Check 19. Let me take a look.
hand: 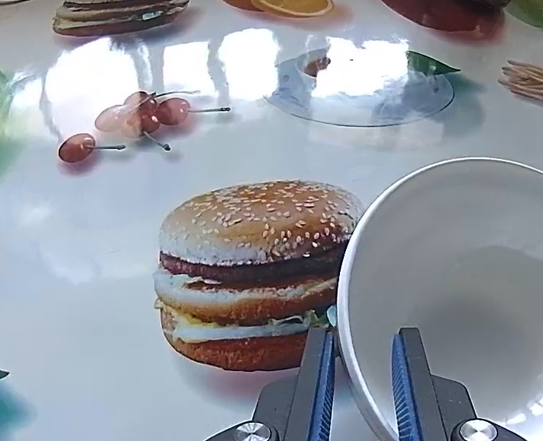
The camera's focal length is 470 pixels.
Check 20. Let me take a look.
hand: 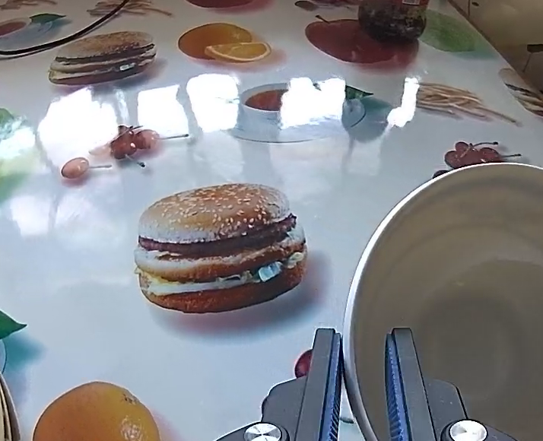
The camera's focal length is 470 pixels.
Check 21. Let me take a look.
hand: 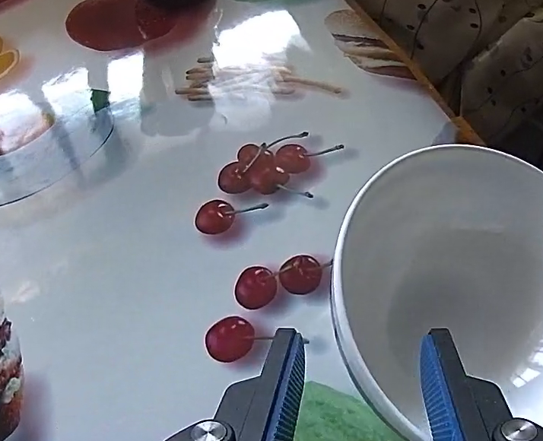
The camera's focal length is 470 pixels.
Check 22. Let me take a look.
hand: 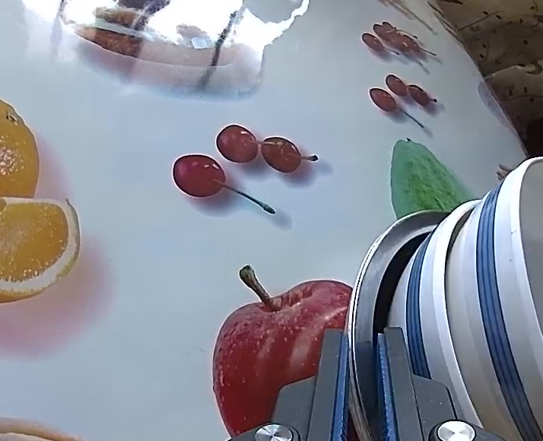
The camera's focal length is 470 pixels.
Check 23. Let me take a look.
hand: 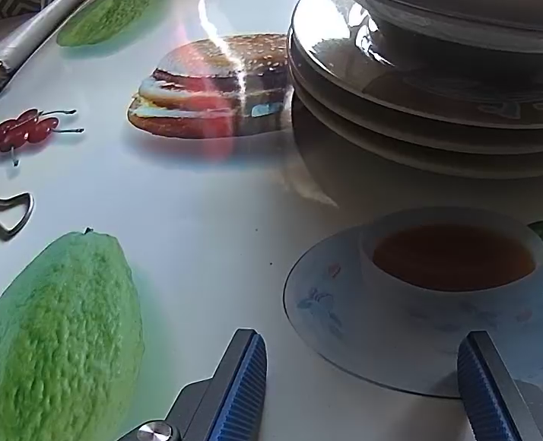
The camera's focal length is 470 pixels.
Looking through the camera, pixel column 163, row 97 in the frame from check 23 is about 8 in away.
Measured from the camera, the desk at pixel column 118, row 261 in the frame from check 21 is 8 in away.
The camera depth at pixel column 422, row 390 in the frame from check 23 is 5 in.
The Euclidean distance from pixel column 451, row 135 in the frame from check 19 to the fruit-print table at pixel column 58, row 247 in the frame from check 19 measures 8 in.
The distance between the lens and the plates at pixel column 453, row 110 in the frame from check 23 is 5 in.
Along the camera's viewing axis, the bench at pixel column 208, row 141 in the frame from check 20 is 12 in out.
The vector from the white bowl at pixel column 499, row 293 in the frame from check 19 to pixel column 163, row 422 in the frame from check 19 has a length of 5 in.
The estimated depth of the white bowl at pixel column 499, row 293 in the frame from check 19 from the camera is 6 in.
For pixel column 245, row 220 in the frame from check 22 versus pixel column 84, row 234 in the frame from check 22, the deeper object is pixel column 245, row 220 in the frame from check 22.
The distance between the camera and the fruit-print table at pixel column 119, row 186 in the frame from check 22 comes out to 6 in.
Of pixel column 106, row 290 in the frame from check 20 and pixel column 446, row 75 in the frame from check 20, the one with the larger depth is pixel column 446, row 75 in the frame from check 20.
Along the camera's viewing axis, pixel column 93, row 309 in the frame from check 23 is 6 in out.
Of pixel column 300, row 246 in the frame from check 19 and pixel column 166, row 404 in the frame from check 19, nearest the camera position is pixel column 166, row 404 in the frame from check 19.
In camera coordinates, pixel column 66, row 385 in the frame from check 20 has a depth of 8 in.
